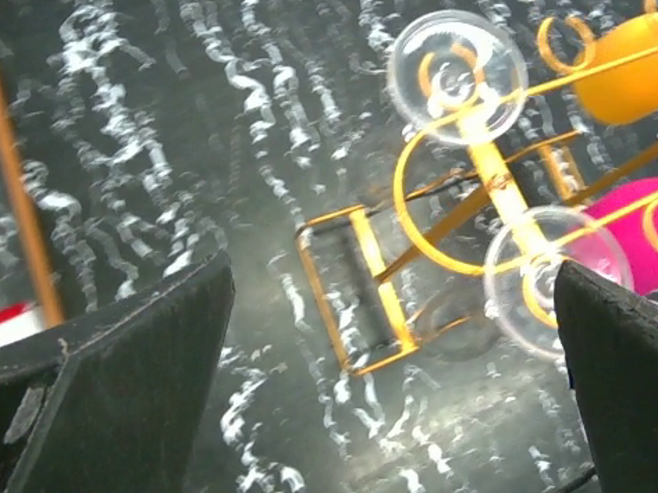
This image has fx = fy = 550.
[INFO] fingertip-to-rack at (386, 286) distance (mm): 383
